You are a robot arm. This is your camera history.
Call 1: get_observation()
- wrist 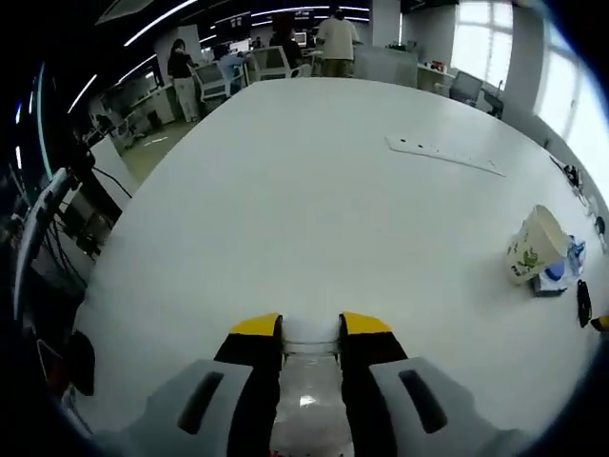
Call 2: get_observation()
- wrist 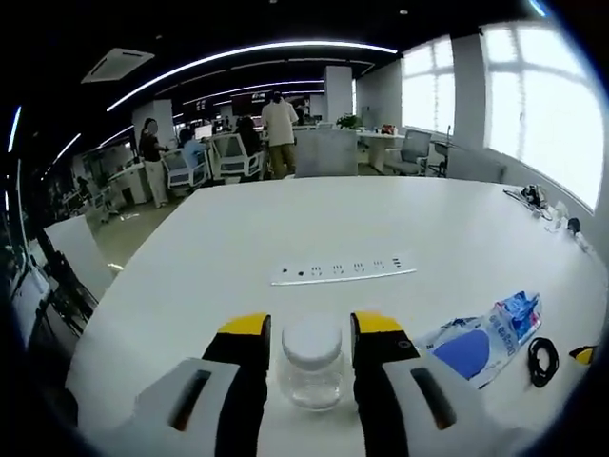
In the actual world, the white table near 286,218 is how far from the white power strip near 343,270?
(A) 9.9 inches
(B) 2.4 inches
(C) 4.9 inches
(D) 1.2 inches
A
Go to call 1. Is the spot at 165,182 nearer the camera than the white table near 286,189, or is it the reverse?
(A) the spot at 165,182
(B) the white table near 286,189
B
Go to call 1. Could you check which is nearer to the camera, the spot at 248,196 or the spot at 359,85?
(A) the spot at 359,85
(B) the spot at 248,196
B
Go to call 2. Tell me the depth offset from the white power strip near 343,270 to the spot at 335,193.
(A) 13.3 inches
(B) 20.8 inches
A
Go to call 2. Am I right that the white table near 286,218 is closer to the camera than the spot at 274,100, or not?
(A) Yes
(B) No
A
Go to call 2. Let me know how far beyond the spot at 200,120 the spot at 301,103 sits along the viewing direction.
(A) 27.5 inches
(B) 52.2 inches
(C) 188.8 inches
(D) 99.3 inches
D
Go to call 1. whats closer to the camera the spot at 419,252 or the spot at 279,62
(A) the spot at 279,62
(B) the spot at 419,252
B
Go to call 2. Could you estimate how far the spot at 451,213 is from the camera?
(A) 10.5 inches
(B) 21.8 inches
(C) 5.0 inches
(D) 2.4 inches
B
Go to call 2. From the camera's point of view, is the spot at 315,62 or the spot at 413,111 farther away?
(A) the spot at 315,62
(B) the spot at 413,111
A
